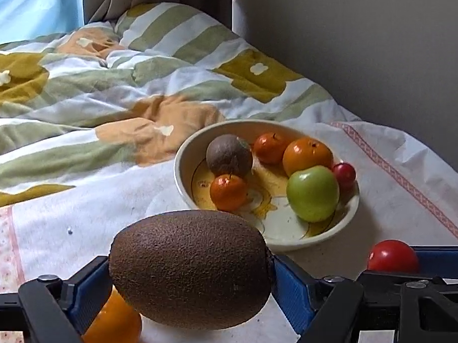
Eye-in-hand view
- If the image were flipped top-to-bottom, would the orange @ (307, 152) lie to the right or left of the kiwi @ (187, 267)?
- right
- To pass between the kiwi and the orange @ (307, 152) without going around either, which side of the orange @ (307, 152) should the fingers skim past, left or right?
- left
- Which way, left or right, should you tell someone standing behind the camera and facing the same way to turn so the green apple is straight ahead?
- right
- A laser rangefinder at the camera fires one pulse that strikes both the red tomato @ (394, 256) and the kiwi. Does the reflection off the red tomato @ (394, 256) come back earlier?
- no
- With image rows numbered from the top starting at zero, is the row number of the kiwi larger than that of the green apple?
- yes
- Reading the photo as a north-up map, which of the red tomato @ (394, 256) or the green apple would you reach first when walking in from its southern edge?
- the red tomato
